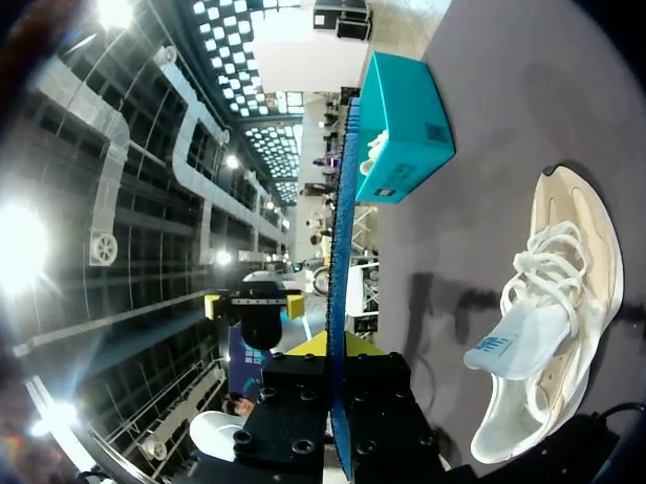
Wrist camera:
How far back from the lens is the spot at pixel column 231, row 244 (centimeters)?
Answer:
728.4 cm
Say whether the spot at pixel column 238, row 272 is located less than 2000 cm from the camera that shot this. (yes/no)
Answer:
yes
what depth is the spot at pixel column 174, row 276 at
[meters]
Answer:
4.982 m
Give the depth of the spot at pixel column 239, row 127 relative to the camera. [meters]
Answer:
6.715 m
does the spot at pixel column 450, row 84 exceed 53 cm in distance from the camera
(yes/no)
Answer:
no
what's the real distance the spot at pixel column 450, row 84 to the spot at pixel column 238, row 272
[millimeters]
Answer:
7934 mm
